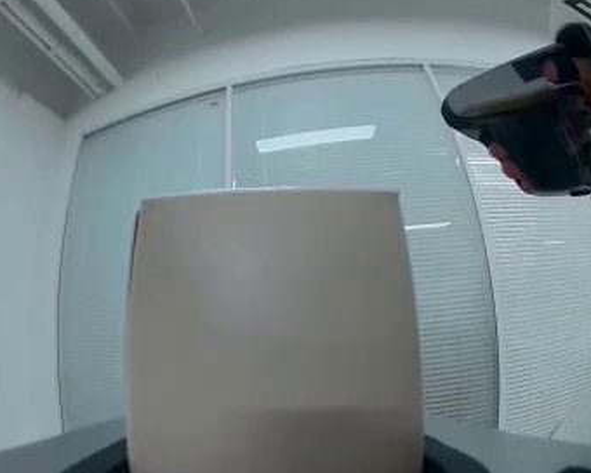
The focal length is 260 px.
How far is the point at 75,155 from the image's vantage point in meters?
1.555

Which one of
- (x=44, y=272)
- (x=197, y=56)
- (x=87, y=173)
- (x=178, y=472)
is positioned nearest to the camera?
(x=178, y=472)

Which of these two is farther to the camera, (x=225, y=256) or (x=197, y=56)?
(x=197, y=56)

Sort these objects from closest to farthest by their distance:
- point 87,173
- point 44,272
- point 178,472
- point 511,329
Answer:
point 178,472 → point 511,329 → point 44,272 → point 87,173

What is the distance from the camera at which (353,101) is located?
4.631 ft

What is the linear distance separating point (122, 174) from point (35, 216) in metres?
0.728

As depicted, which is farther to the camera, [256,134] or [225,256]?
[256,134]

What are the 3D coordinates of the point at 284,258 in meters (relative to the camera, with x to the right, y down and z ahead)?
(-0.003, 0.006, 0.074)

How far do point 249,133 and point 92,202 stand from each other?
108.1cm

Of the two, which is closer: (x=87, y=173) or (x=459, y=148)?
(x=459, y=148)

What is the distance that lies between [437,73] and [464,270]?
1216 mm

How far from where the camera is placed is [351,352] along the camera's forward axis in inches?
2.65

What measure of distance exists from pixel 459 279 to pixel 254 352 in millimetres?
1271

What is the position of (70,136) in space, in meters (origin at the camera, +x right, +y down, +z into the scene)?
(-1.746, -0.863, 1.640)

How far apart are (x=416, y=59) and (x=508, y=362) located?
5.732ft

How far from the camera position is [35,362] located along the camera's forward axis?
103.1 cm

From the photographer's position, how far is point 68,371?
1.095 metres

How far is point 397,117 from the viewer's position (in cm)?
135.8

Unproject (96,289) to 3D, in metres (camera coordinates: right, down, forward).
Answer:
(-1.126, 0.271, 1.229)

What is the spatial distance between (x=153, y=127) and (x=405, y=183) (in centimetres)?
152.1

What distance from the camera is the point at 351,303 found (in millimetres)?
71

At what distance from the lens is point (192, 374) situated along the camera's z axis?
0.203 feet

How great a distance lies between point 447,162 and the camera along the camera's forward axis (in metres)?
1.256
